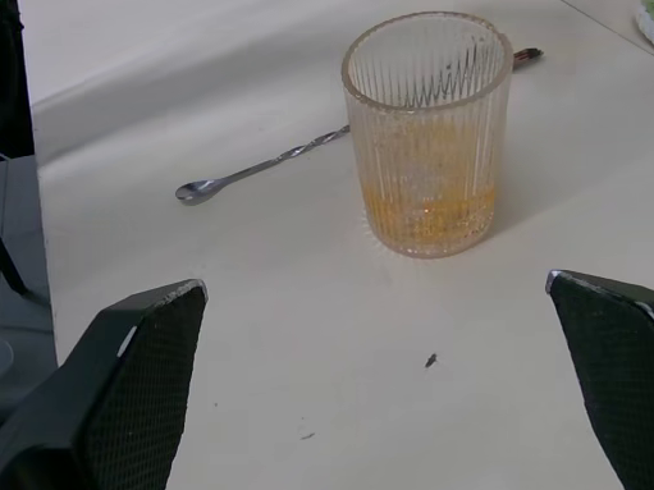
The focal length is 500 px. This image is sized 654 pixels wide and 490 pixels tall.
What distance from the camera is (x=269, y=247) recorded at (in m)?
0.27

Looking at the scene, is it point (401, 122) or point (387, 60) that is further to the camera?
point (387, 60)

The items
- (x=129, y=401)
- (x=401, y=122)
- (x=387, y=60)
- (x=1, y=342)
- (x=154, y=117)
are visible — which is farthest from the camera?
(x=1, y=342)

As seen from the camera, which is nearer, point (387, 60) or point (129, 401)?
point (129, 401)

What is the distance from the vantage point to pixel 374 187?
234 millimetres

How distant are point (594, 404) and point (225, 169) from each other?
0.27 m

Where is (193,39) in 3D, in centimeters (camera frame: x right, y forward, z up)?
(-11.0, 41.7, 17.1)

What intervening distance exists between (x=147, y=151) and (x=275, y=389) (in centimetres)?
19.8

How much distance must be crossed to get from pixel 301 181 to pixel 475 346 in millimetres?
141

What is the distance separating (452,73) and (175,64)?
251mm

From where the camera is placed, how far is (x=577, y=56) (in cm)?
32.7

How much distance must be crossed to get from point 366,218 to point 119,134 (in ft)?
0.65

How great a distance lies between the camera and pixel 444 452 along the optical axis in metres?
0.20

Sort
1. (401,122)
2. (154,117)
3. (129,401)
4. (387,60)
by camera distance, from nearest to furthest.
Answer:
(129,401) < (401,122) < (387,60) < (154,117)

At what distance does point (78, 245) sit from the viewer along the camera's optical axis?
0.30m

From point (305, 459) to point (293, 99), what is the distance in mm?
239

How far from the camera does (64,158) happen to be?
349 mm

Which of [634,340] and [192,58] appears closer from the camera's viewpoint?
[634,340]

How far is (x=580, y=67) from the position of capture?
1.050 ft

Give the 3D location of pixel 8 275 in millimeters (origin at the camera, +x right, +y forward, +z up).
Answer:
(-793, 1237, -77)

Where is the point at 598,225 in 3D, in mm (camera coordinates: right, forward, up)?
(136, 248, 10)

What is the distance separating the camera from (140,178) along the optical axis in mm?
325

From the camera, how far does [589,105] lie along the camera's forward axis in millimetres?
299
